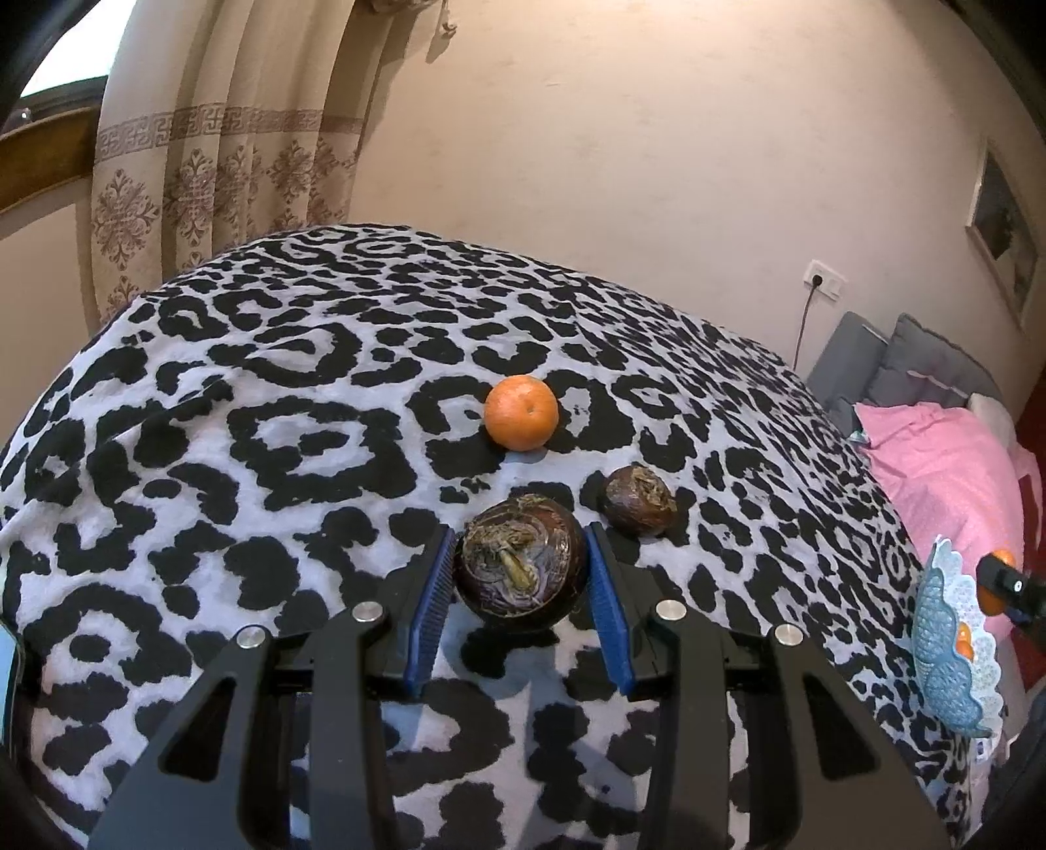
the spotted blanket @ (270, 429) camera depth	172 millimetres
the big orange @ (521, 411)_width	39 millimetres
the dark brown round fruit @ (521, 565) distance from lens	105 millimetres
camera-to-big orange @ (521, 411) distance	203 millimetres
